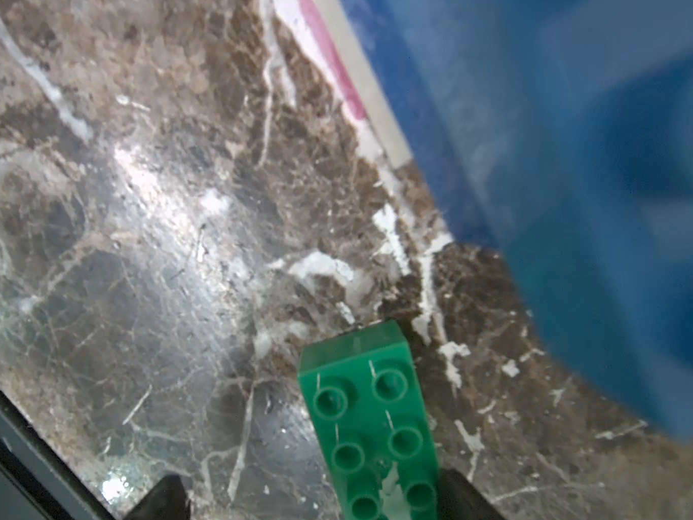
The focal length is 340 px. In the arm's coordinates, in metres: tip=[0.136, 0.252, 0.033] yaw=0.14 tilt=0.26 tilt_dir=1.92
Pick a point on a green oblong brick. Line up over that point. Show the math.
Green oblong brick: at (373, 453)
Where the gripper would land: (316, 438)
Gap right in the image ≈ 0.017 m
Gap up in the image ≈ 0.010 m (measured parallel to the ground, though from here the point appears below the landing spot)
Image right, in the arm's axes = (cos(yaw), sin(yaw)) = (cos(0.14), sin(0.14)) = (0.990, 0.140)
Image up, in the arm's axes = (-sin(yaw), cos(yaw)) = (-0.140, 0.990)
Move = gap right × image right + gap up × image up = 0.017 × (0.990, 0.140) + 0.010 × (-0.140, 0.990) = (0.015, 0.012) m
Goal = tip + move = (0.136, 0.252) + (0.015, 0.012) = (0.151, 0.264) m
Distance to move = √(0.015² + 0.012²) = 0.019 m
Lined up before moving (within 0.02 m)? 0.019 < 0.02, so yes
